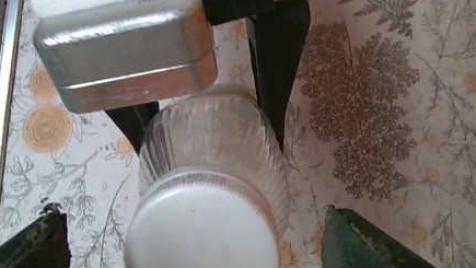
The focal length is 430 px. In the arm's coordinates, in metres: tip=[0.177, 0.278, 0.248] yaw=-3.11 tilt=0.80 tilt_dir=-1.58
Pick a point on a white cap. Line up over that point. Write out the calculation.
White cap: pixel (202, 255)
Spot straight below the gripper: (195, 232)
Error right in the image ≈ 0.002 m
Error up in the image ≈ -0.005 m
Image right, in the arm's axes = (cos(yaw), sin(yaw)) = (cos(-3.11), sin(-3.11)) = (-1.000, -0.032)
Image up, in the arm's axes = (-sin(yaw), cos(yaw)) = (0.032, -1.000)
Move = error right × image right + error up × image up = 0.002 × (-1.000, -0.032) + (-0.005) × (0.032, -1.000) = (-0.002, 0.005) m
Target = tip + move = (0.177, 0.278) + (-0.002, 0.005) = (0.175, 0.283) m
Length of the move = √((-0.002)² + 0.005²) = 0.005 m
Lined up already (within 0.02 m)? 0.005 < 0.02, so yes
